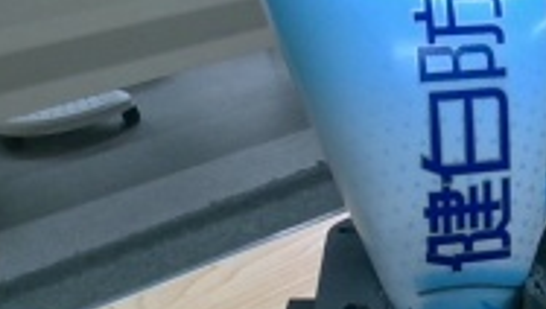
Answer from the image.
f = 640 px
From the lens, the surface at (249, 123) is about 1.99 m away.
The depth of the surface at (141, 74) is 1.53 m.
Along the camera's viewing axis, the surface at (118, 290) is 1.41 m out.
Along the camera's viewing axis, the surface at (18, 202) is 1.76 m out.
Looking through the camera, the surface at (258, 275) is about 0.47 m away.
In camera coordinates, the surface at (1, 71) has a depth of 1.41 m.
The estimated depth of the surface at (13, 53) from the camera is 1.40 m.
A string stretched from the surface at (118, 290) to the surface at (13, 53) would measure 0.52 m.
